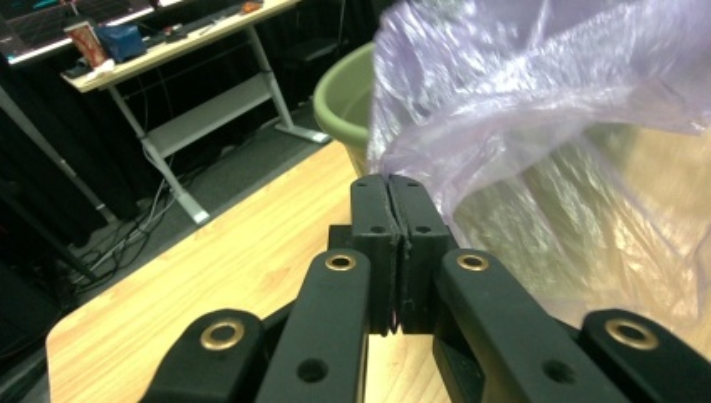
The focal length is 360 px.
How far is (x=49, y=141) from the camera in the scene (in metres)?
1.637

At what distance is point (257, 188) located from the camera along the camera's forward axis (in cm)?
185.9

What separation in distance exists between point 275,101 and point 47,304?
144.6cm

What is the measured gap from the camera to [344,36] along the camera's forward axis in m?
1.998

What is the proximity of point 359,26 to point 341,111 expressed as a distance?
1.869 metres

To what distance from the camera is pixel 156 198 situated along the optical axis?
1947 millimetres

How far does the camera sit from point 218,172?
2.111 meters

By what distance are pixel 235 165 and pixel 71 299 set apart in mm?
1013

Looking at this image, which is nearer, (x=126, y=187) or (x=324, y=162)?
(x=324, y=162)

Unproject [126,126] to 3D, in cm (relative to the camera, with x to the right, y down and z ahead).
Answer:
(-113.1, -36.8, 179.7)

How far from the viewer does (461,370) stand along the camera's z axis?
7.2 centimetres

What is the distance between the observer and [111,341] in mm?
392

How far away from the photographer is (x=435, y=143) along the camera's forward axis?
12.7 centimetres

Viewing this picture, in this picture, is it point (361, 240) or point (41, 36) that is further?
point (41, 36)

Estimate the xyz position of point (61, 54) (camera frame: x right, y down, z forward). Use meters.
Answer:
(-1.227, -0.613, 1.511)

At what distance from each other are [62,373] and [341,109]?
1.297ft

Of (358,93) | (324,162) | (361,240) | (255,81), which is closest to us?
(361,240)

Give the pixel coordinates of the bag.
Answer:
(537, 126)
